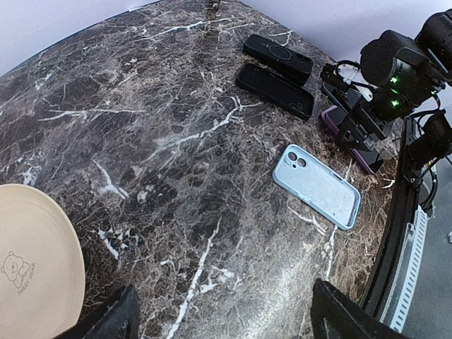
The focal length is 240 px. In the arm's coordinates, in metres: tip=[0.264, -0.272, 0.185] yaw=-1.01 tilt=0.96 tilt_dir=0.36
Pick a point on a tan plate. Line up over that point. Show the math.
Tan plate: at (41, 258)
Going straight down, the gripper lands at: (183, 296)
Gap right in the image ≈ -0.166 m
Gap up in the image ≈ 0.022 m
Image right, in the arm's axes = (cos(yaw), sin(yaw)) = (cos(-1.01), sin(-1.01)) = (0.532, -0.847)
Image up, in the arm's axes = (-sin(yaw), cos(yaw)) = (0.847, 0.532)
Move = gap right × image right + gap up × image up = -0.166 × (0.532, -0.847) + 0.022 × (0.847, 0.532) = (-0.070, 0.152) m
New position = tip + move = (0.264, -0.272) + (-0.070, 0.152) = (0.194, -0.120) m
Length of the move = √((-0.070)² + 0.152²) = 0.167 m
Lined up before the move (within 0.02 m)? 0.167 ≥ 0.02, so no
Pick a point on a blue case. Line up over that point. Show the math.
Blue case: at (299, 172)
Going straight down, the gripper lands at: (183, 296)
Gap right in the image ≈ 0.163 m
Gap up in the image ≈ 0.171 m
Image right, in the arm's axes = (cos(yaw), sin(yaw)) = (cos(-1.01), sin(-1.01)) = (0.532, -0.847)
Image up, in the arm's axes = (-sin(yaw), cos(yaw)) = (0.847, 0.532)
Move = gap right × image right + gap up × image up = 0.163 × (0.532, -0.847) + 0.171 × (0.847, 0.532) = (0.232, -0.047) m
New position = tip + move = (0.264, -0.272) + (0.232, -0.047) = (0.496, -0.319) m
Length of the move = √(0.232² + (-0.047)²) = 0.237 m
Lined up before the move (within 0.02 m)? 0.237 ≥ 0.02, so no
